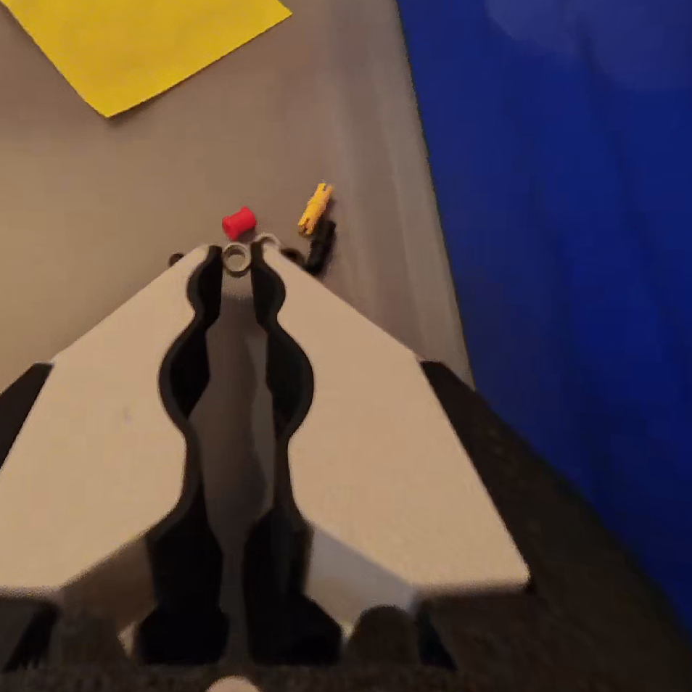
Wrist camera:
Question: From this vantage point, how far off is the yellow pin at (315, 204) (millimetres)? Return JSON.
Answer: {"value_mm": 169}

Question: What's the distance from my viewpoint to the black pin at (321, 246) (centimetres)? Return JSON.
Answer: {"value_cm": 16.5}

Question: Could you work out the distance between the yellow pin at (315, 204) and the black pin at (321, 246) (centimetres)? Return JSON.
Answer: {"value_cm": 1.3}

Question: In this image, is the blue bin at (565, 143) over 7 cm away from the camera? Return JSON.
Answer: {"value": true}

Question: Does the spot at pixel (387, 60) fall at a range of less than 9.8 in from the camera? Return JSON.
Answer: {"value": true}

